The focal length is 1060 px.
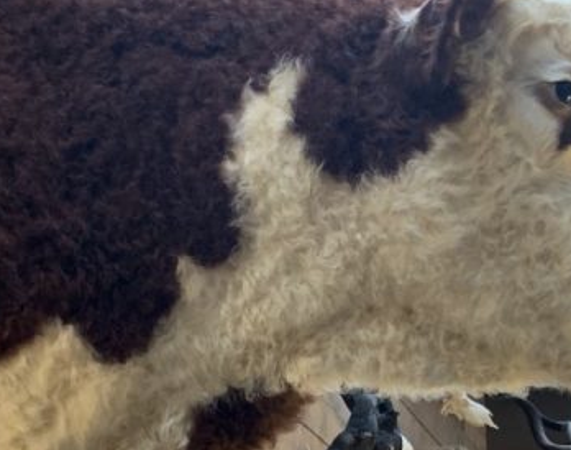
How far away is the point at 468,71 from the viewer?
2.92ft

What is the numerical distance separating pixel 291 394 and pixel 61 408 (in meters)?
0.20

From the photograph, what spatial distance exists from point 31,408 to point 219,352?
16cm

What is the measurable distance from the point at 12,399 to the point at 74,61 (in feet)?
0.94

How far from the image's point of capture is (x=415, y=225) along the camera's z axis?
876 mm

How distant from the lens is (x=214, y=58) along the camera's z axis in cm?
91

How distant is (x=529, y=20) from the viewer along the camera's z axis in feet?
2.96

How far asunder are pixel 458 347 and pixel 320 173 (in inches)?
7.4

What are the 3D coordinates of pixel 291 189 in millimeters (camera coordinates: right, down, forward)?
(5, -29, 879)

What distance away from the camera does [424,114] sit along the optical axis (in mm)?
888

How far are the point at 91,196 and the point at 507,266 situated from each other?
0.34 metres

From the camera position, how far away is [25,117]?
2.82 feet

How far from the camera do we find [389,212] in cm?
88

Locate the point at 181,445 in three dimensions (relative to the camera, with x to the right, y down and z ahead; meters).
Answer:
(-0.09, 0.19, 0.90)

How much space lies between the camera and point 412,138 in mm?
883

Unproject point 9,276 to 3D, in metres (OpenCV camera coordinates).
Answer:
(-0.21, 0.04, 0.81)

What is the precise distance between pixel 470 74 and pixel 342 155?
4.9 inches

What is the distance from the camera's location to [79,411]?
87cm
